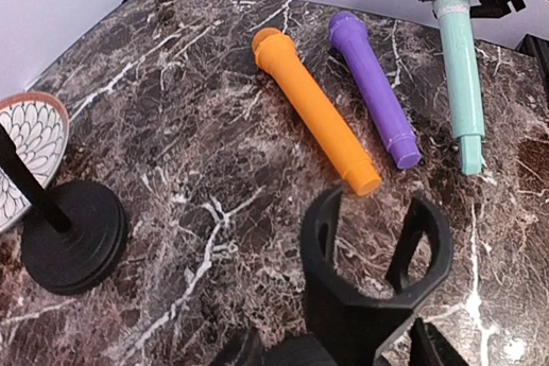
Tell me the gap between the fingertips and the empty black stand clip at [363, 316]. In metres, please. About 0.025 metres.
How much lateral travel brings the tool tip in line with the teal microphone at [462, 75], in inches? Right by 4.9 inches.
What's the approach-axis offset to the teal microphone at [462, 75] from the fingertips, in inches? About 10.4 inches.
